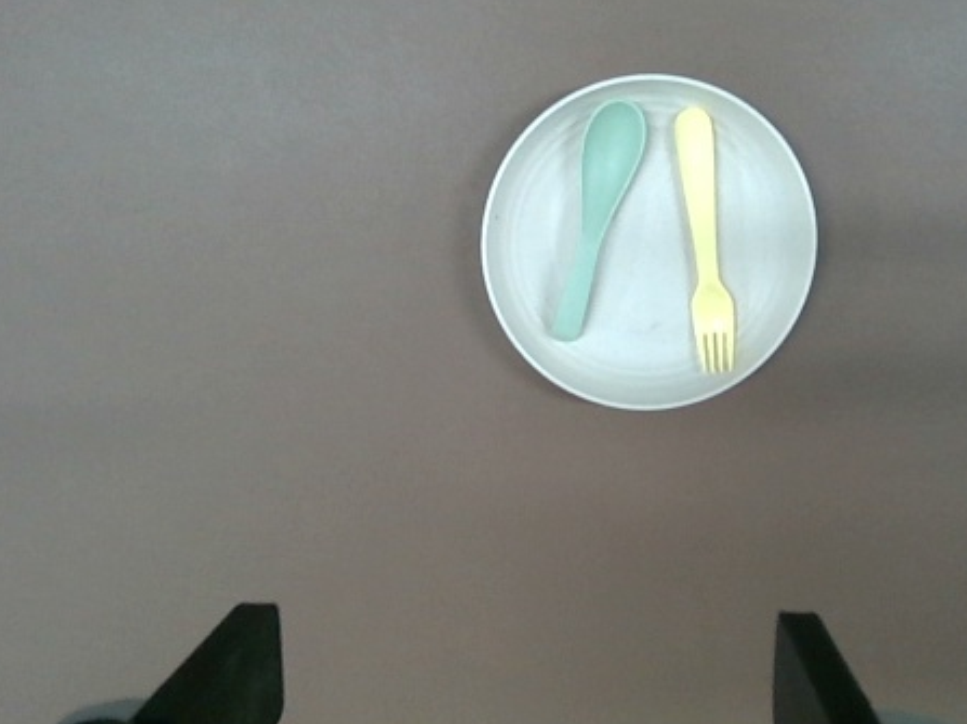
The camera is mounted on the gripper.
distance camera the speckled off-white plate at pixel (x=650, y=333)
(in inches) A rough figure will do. 21 inches
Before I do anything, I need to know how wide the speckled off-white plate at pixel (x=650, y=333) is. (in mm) 203 millimeters
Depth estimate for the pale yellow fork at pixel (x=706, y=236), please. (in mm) 510 millimeters
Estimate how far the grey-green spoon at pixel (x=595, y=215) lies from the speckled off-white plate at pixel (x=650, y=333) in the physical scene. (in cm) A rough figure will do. 8 centimeters
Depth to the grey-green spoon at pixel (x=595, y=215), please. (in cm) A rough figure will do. 50 centimeters
